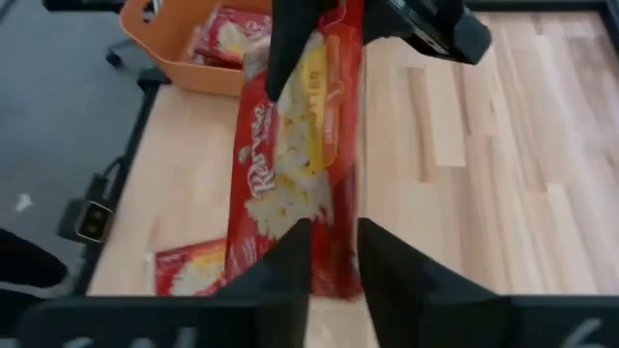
In the eye-in-hand camera, the up/down gap between the gripper's aim and the bag located at (289, 165) is 1 centimetre up.
The approach-axis offset between the TCP and the bag located at (289, 165) is 3 centimetres.
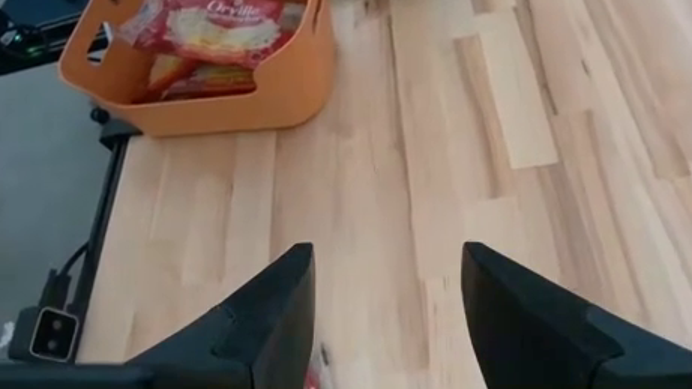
The approach-axis offset between the TCP and the basket located at (231, 111) is 40 centimetres.
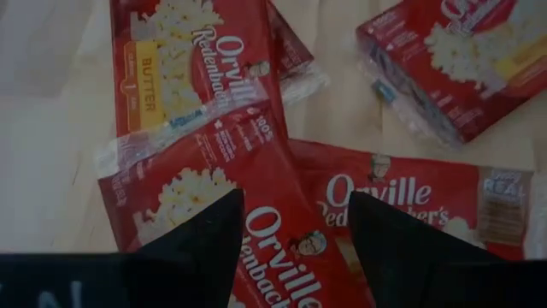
The approach-axis offset between the TCP and the popcorn bags located at (282, 231) is 2 centimetres.
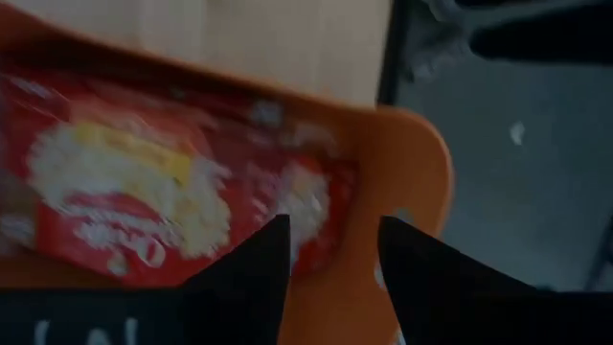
The approach-axis offset between the TCP and the bag located at (144, 192) is 6 centimetres.
